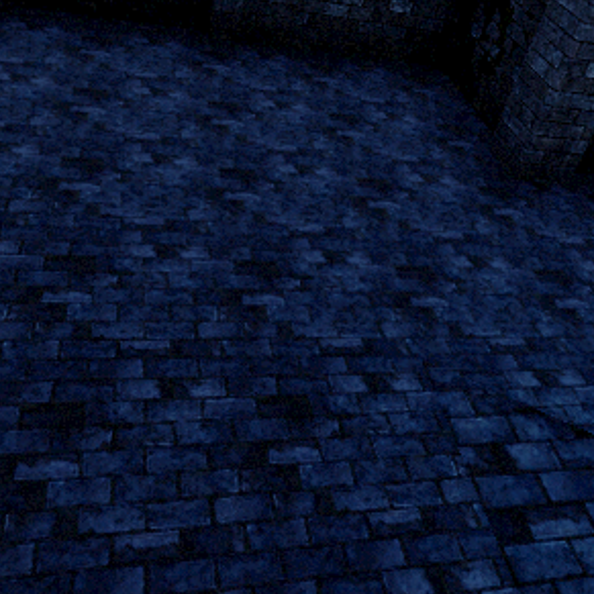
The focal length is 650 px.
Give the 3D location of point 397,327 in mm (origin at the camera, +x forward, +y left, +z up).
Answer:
(5443, -848, -248)

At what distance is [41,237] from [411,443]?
3394 mm

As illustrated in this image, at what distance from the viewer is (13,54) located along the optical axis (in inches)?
307

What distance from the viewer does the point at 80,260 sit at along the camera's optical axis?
5364 millimetres

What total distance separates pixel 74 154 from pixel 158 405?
319cm

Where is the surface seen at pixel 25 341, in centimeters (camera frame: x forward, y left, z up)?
(465, 187, -30)

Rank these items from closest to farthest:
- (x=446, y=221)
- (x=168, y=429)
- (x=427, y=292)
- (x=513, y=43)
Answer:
(x=168, y=429), (x=427, y=292), (x=446, y=221), (x=513, y=43)

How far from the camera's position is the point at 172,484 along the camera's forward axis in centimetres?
403

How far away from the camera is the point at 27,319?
4.80 metres

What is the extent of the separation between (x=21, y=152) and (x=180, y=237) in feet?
6.20

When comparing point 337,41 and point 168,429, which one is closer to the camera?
point 168,429

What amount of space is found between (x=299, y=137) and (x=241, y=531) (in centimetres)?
493

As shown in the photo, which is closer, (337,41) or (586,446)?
(586,446)

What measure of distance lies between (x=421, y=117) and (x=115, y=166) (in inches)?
167

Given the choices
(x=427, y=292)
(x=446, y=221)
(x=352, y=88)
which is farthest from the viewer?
(x=352, y=88)

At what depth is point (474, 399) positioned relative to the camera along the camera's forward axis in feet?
16.5

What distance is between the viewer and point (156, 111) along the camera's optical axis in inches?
292

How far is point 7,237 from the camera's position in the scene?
5407 millimetres

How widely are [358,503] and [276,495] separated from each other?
0.52 metres

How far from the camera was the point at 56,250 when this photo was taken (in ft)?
17.7

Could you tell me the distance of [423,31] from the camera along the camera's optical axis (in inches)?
385

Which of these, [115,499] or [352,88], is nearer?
[115,499]

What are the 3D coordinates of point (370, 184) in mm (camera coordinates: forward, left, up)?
(7098, -818, 1242)
